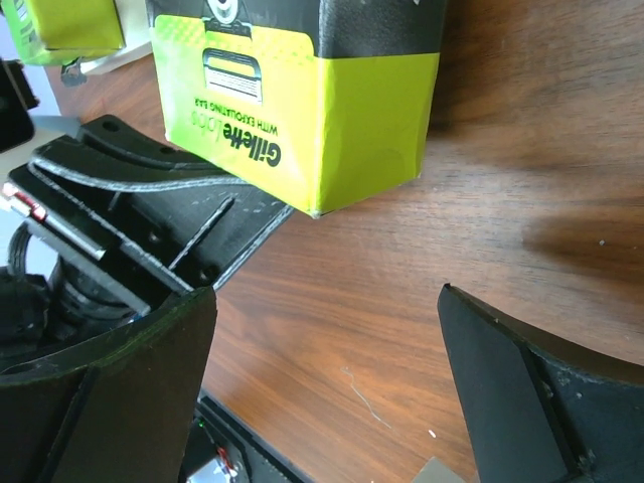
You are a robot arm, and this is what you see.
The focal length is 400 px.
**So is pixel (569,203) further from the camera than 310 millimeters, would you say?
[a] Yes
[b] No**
b

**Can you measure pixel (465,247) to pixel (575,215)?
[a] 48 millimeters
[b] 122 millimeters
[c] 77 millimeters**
a

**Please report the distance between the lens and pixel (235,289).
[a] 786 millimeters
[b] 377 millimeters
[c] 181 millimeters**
b

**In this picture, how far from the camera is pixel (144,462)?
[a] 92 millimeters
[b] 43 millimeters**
a

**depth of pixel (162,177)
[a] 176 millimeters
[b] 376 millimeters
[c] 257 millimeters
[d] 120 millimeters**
a

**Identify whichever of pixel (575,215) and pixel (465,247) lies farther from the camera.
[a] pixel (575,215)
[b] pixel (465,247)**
b

